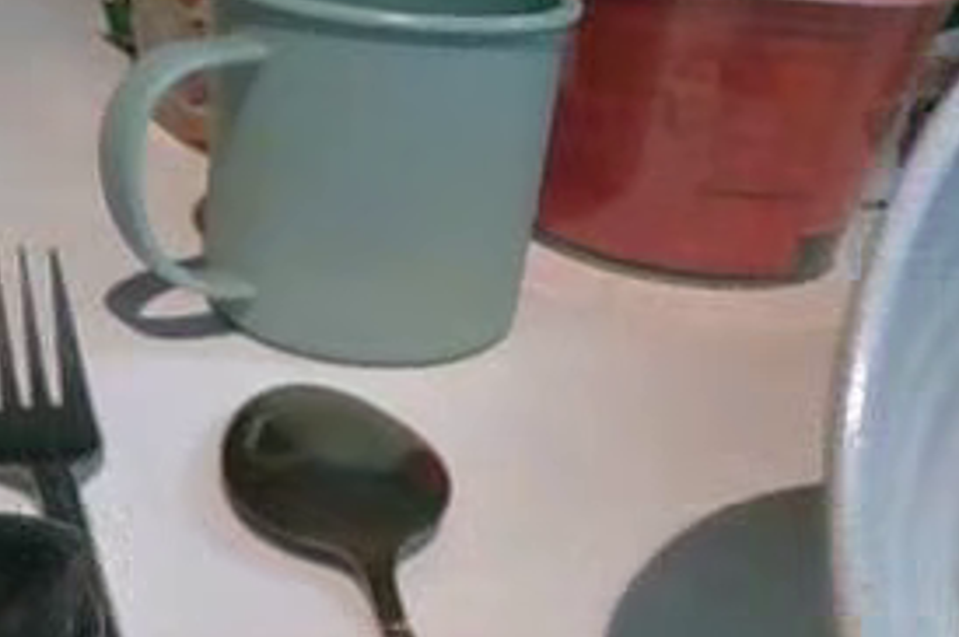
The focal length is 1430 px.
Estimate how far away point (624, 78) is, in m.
0.371
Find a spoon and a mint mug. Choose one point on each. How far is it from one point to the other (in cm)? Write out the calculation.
Spoon: at (330, 481), depth ≈ 27.3 cm
Mint mug: at (386, 78), depth ≈ 29.2 cm
Gap in the image plane ≈ 8.3 cm
Depth gap = 29.2 − 27.3 = 1.9 cm
Straight-line distance = √(gap in the image plane² + depth gap²) = √(8.3² + 1.9²) = 8.5 cm
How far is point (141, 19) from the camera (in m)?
0.463
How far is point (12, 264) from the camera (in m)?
0.353
